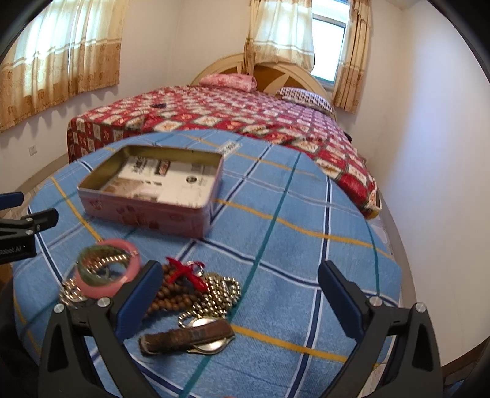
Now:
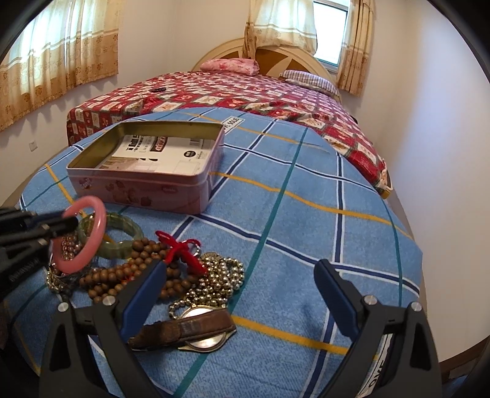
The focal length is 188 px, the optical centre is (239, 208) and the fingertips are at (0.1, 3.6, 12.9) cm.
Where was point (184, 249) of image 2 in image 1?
[189, 270]
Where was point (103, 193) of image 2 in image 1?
[113, 215]
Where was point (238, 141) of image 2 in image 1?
[236, 167]
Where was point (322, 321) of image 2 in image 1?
[305, 330]
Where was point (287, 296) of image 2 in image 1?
[276, 309]
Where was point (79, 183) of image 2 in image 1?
[90, 203]
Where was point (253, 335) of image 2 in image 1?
[248, 340]
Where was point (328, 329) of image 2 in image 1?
[310, 336]
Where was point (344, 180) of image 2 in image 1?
[332, 206]
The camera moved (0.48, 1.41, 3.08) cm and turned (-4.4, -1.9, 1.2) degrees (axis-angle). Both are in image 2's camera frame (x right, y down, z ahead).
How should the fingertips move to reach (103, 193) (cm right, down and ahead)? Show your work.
Match in image 1: (113, 215)
Lens distortion: too large to triangulate
Depth by eye ≈ 18.4 cm
Right of the camera ≈ -16.4 cm
Down from the camera ≈ -1.8 cm
Offset = (right, down, depth) − fingertips = (-16.4, -1.8, 18.4) − (0.1, 3.6, 12.9) = (-16.5, -5.4, 5.5) cm
Would closing now pinch that exact spot? no
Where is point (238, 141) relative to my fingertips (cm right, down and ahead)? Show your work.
Match in image 1: (236, 167)
Lens distortion: too large to triangulate
Depth by eye ≈ 32.6 cm
Right of the camera ≈ -0.1 cm
Down from the camera ≈ -12.2 cm
Offset = (right, down, depth) − fingertips = (-0.1, -12.2, 32.6) − (0.1, 3.6, 12.9) = (-0.2, -15.8, 19.7) cm
Would closing now pinch that exact spot? no
